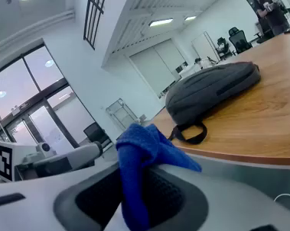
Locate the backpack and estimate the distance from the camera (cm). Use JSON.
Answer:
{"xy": [213, 89], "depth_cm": 40.4}

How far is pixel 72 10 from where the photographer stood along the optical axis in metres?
2.648

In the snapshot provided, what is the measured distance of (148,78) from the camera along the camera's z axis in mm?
4686

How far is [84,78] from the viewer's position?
3363mm

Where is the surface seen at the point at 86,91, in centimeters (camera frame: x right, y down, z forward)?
(-187.5, -78.0, 338.6)

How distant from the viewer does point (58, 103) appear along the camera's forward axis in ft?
10.249

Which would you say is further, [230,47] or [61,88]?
[230,47]

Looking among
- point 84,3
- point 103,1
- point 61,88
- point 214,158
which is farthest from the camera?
point 61,88

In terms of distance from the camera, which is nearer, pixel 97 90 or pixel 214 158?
pixel 214 158

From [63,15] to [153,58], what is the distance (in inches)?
163.17

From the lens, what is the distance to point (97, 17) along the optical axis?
2.284m

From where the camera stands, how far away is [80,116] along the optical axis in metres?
3.433

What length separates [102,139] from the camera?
328.4cm

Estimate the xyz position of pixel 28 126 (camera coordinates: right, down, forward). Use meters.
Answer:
(-3.543, 0.424, 2.543)

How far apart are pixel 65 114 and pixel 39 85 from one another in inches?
52.23

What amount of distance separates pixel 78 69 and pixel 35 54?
185.4cm

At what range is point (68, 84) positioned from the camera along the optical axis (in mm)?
3221

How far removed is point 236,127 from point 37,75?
4729mm
